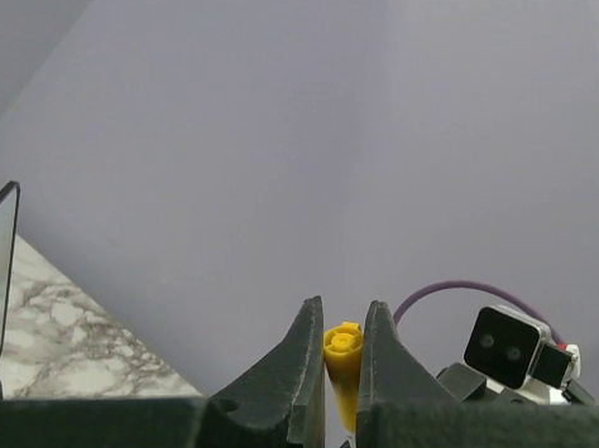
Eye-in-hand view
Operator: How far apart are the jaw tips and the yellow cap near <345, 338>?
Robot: About 1.1 inches
